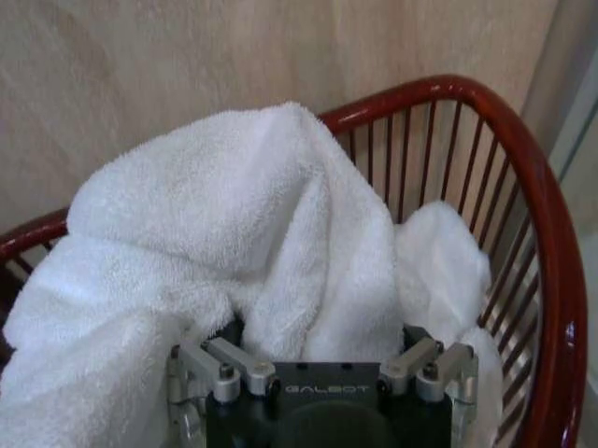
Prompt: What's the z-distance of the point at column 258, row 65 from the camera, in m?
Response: 0.229 m.

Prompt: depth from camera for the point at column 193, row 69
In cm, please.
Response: Depth: 22.0 cm.

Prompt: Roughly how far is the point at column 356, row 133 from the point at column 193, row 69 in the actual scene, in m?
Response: The distance is about 0.136 m.

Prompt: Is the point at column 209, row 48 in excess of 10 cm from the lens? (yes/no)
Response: Yes

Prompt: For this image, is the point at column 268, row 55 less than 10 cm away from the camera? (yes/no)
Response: No

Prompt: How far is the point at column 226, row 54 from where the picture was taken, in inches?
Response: Somewhere near 8.7 in.

